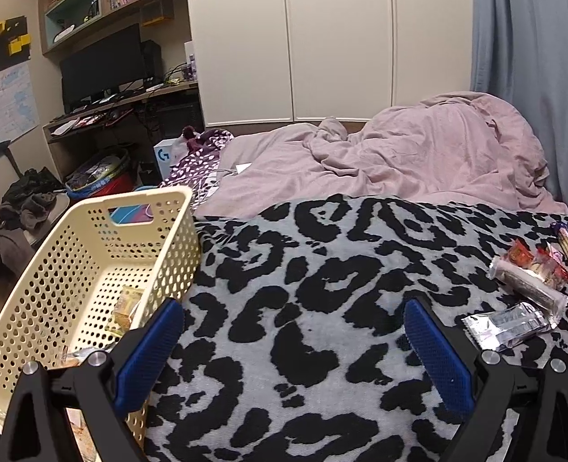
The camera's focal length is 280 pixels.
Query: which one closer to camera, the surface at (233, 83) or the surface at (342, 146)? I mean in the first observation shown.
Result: surface at (342, 146)
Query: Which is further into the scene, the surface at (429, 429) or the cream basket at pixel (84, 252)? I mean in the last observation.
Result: cream basket at pixel (84, 252)
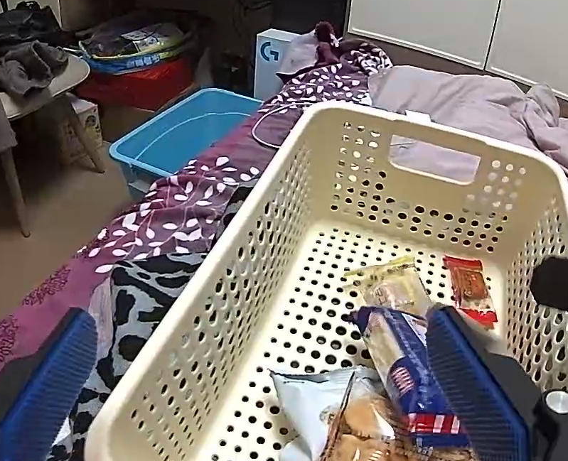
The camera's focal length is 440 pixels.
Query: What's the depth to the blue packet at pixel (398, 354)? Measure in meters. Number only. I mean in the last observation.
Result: 0.207
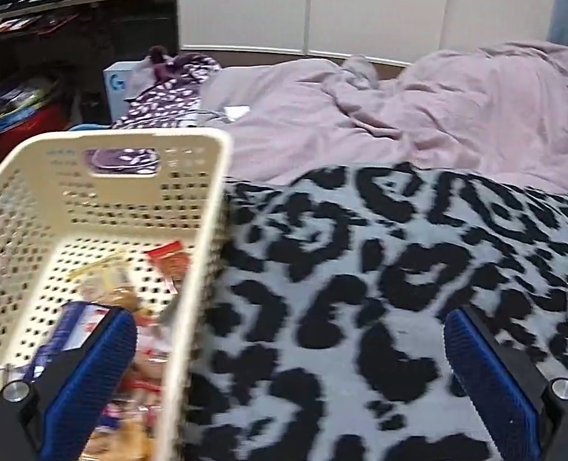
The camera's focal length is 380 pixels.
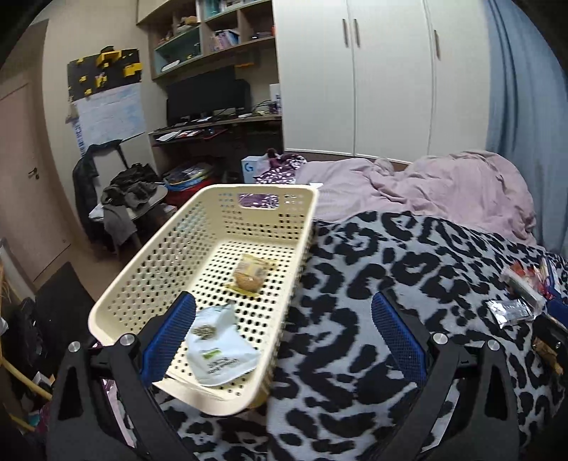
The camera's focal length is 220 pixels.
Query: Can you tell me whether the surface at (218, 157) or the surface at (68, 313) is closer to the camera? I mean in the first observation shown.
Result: surface at (68, 313)
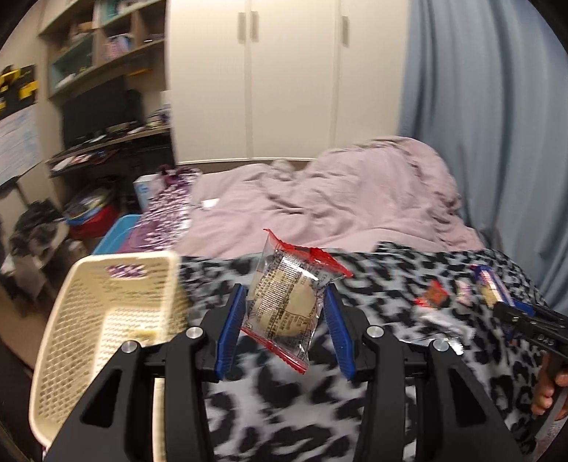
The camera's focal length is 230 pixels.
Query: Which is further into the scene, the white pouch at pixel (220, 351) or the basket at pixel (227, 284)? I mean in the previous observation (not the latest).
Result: basket
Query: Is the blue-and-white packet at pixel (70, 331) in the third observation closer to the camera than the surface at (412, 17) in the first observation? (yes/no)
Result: Yes.
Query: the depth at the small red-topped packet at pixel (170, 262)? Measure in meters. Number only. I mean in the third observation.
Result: 0.305
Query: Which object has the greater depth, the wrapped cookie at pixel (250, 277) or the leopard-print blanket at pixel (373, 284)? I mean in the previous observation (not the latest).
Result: wrapped cookie
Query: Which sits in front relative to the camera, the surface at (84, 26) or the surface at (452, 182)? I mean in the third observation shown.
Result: surface at (452, 182)
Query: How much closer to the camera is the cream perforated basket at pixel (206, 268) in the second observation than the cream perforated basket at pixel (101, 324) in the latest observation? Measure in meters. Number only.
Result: 0.069
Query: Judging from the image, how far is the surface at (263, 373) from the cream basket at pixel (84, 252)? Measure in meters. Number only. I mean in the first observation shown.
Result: 0.293
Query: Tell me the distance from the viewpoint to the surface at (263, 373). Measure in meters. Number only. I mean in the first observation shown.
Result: 0.171
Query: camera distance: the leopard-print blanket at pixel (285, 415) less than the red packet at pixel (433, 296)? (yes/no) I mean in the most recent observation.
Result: Yes.
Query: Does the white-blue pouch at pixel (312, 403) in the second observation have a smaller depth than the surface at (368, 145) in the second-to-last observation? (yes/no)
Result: Yes.
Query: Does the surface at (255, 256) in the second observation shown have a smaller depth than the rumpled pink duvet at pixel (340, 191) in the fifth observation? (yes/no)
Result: Yes.
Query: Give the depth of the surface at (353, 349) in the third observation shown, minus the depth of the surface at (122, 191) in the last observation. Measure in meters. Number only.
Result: -1.257
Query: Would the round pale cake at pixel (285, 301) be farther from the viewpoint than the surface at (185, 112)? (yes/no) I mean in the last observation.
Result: No.
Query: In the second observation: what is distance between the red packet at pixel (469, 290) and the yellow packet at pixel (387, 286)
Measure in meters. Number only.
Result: 0.078
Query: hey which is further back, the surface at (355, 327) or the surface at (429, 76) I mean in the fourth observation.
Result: surface at (429, 76)
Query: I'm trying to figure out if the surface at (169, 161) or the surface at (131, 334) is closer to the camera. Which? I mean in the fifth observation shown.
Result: surface at (131, 334)
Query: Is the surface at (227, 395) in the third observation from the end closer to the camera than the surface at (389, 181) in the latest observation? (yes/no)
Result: Yes.
